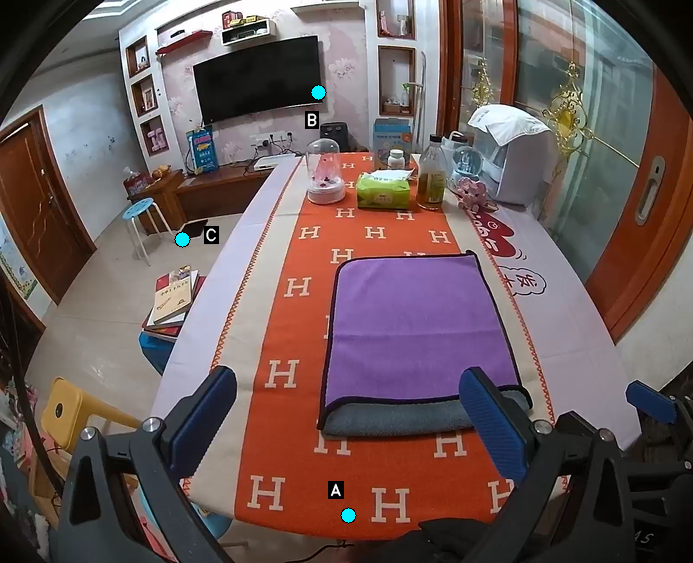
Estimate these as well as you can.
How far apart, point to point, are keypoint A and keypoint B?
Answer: 8.0 feet
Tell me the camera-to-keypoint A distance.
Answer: 0.8 feet
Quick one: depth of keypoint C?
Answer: 6.7 feet
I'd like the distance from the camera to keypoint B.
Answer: 5.7 feet
